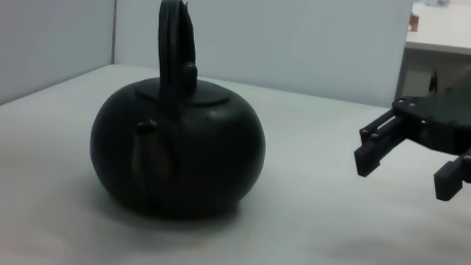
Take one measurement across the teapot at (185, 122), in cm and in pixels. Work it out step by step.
True size: about 11.8 cm
Opposite edges: (124, 87), (262, 166)
Size in pixels = sqrt((262 - 124)^2 + (166 - 87)^2) = 159 px
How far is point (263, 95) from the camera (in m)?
0.818
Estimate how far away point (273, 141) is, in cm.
64.3
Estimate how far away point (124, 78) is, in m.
0.845
